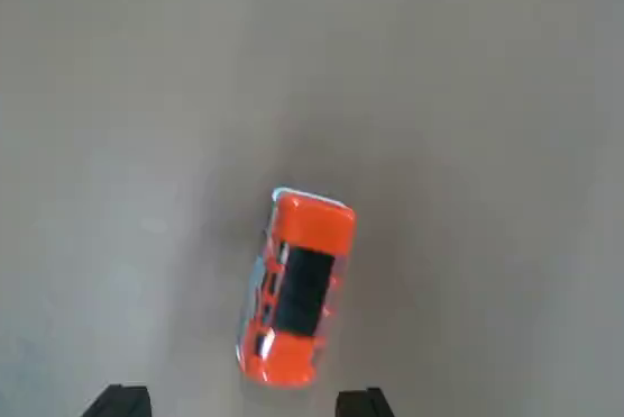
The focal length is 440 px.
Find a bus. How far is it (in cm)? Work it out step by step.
Position in the image: (299, 287)
Edges: (268, 385), (318, 196)
Size in pixels = √((318 − 268)² + (385 − 196)²) = 196 px
Real size ≈ 11.6 cm
Distance from the camera = focal length × real size ÷ size in pixels = 440 × 11.6 ÷ 196 = 26.0 cm
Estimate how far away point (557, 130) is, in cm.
31.4
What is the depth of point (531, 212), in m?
0.32
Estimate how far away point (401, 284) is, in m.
0.31
